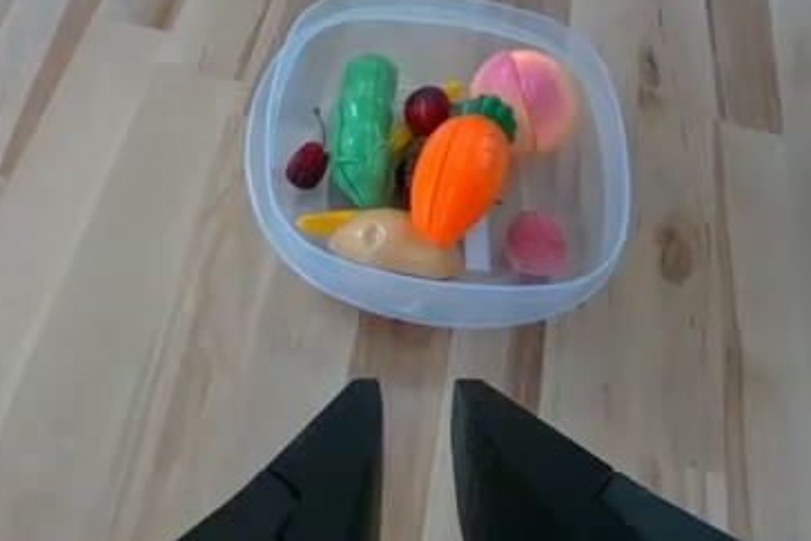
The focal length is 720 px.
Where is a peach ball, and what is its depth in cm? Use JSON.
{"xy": [524, 76], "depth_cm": 34.3}
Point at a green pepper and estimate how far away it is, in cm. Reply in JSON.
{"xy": [370, 74], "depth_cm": 34.9}
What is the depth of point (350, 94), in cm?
34.6
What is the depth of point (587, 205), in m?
0.36
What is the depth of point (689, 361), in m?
0.34
